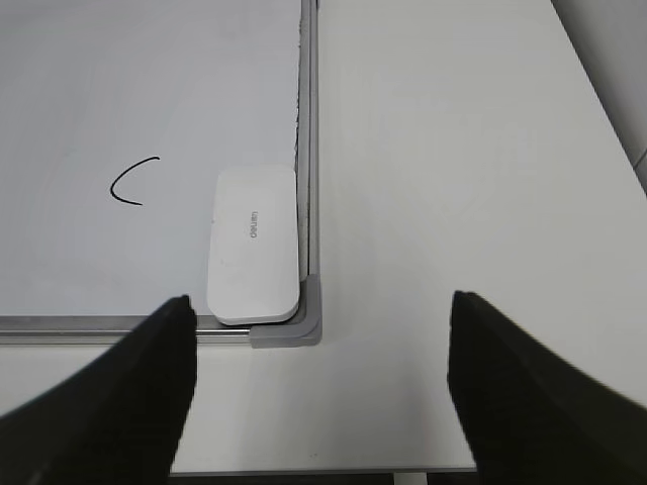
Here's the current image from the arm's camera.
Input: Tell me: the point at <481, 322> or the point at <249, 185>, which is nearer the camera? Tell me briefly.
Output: Pretty sure it's the point at <481, 322>.
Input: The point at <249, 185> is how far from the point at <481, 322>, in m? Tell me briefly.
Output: Around 0.302 meters.
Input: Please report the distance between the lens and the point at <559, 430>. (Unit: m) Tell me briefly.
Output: Roughly 0.069 meters.
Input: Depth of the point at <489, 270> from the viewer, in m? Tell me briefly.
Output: 0.363 meters or so.
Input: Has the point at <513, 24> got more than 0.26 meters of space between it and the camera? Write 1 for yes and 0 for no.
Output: 1
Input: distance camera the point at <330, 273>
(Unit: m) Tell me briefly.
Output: The depth is 0.363 meters.
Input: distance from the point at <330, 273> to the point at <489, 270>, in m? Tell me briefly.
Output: I'd say 0.117 meters.
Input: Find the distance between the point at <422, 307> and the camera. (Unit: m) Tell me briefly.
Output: 0.345 meters, roughly.
